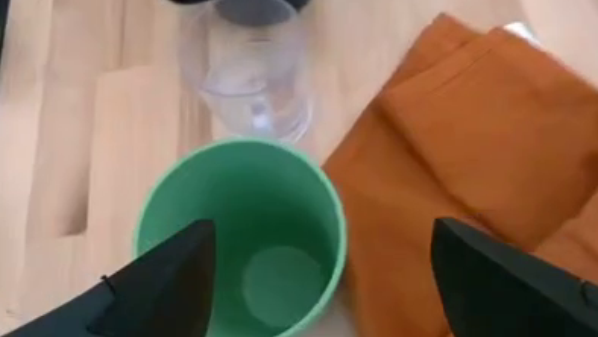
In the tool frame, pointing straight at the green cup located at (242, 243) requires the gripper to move down.
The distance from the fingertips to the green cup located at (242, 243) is 18.6cm.
